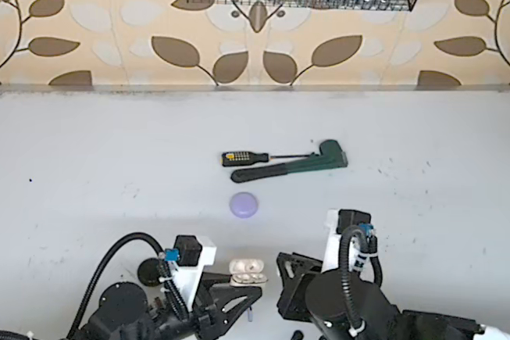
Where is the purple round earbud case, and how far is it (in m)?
(244, 204), 1.040 m
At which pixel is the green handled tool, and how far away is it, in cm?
(254, 166), 109.1 cm
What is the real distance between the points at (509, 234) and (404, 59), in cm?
41.0
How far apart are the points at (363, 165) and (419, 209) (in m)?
0.129
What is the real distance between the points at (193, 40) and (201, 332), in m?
0.644
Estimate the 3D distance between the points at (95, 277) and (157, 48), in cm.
55.9
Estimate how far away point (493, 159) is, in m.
1.110
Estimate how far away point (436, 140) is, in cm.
112.3
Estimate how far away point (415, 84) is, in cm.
125.5
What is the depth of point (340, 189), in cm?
107.5
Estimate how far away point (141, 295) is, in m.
0.671
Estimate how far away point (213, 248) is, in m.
0.715
